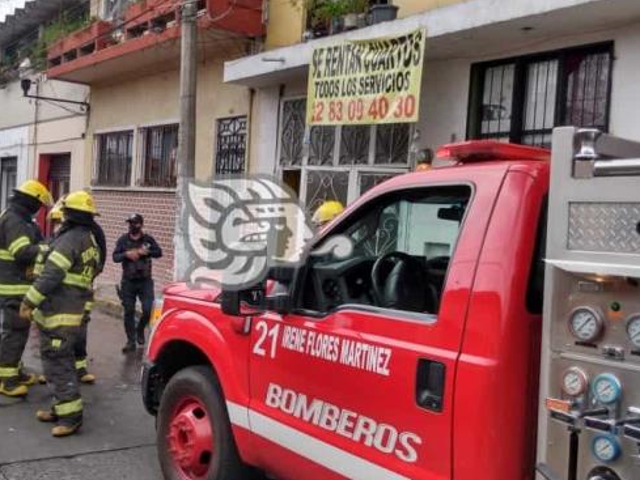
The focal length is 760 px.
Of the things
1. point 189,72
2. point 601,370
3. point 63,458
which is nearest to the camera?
point 601,370

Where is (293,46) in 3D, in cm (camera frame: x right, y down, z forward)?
(-34, -249, 972)

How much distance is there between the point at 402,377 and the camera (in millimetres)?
2861

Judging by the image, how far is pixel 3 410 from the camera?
5782 mm

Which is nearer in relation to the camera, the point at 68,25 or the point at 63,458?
the point at 63,458

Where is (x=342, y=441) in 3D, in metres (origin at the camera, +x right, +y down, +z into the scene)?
(0.09, 0.83, 3.13)

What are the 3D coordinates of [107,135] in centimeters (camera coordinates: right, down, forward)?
(-453, -224, 1590)

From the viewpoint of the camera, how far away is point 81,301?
5447 millimetres

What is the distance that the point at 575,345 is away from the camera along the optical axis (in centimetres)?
246

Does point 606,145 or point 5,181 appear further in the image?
point 5,181

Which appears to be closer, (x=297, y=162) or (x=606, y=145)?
(x=606, y=145)

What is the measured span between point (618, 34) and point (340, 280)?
489 centimetres

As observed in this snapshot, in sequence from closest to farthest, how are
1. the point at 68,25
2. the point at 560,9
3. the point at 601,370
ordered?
the point at 601,370
the point at 560,9
the point at 68,25

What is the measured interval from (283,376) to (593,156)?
171cm

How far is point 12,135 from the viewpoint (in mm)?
20509

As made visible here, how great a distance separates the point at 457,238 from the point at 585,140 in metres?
0.59

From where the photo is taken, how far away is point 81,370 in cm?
700

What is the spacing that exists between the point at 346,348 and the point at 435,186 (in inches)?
29.7

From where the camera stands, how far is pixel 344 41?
8.81 metres

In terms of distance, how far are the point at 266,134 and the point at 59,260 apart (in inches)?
249

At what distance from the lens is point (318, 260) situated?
354 cm

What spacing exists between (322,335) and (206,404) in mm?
1079

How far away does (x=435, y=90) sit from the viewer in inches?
347
